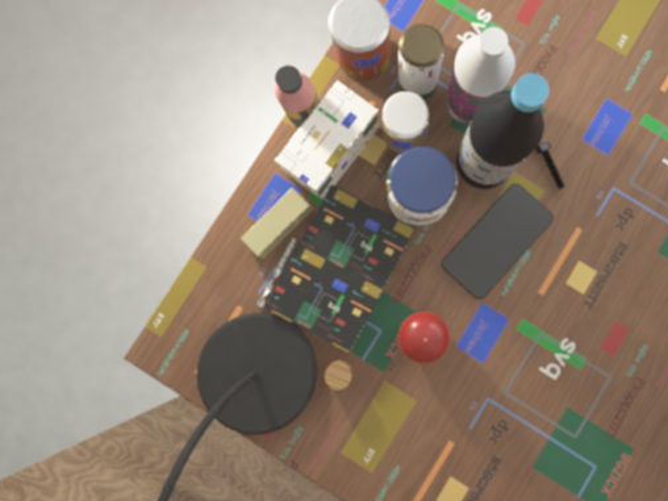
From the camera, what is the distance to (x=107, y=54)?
1.892 meters

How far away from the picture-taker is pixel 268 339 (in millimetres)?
822

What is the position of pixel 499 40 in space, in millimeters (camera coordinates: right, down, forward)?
(173, -221, 634)

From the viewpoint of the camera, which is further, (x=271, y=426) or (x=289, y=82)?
(x=271, y=426)

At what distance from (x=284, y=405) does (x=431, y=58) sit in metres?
0.468

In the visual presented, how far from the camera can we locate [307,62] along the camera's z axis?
183.1 centimetres

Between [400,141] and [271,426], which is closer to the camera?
[400,141]

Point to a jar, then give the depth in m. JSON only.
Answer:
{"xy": [421, 186], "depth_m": 0.706}

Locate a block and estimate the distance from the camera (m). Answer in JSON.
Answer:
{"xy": [276, 224], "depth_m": 0.809}

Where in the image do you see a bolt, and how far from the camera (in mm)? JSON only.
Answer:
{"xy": [550, 163], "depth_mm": 805}

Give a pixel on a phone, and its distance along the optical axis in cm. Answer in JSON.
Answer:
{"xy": [497, 241], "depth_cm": 81.0}

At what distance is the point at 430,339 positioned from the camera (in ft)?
2.493

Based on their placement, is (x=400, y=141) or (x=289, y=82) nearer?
(x=289, y=82)

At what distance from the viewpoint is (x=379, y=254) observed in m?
0.806

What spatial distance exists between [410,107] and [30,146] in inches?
59.20

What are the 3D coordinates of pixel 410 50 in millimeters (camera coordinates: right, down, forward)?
(90, -233, 712)

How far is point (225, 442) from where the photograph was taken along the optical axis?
124.4cm

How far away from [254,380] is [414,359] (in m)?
0.209

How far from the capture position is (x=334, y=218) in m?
0.815

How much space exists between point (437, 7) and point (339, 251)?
1.209ft

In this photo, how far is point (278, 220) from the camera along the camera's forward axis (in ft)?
2.656
